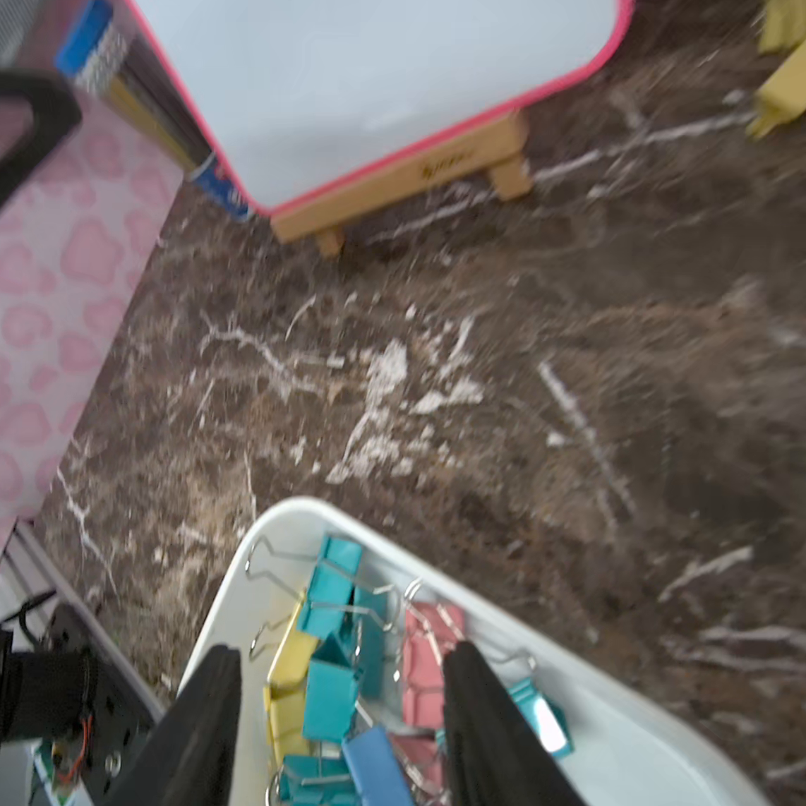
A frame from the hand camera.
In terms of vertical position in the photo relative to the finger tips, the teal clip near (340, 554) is further up.
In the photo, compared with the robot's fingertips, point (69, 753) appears lower.
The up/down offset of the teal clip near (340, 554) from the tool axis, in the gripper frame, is 11 centimeters down.
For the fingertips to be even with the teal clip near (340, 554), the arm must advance 15 centimeters.
